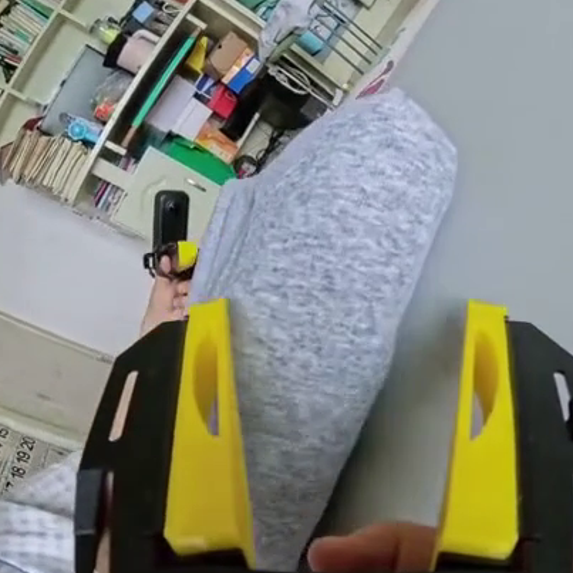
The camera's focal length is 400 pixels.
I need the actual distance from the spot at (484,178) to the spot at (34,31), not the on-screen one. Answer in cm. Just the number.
286.5
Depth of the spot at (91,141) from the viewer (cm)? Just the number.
196.3
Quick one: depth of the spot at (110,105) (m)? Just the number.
2.006
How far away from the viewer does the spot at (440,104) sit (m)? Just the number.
0.284
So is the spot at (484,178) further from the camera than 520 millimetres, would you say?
No
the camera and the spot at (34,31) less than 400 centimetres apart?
Yes
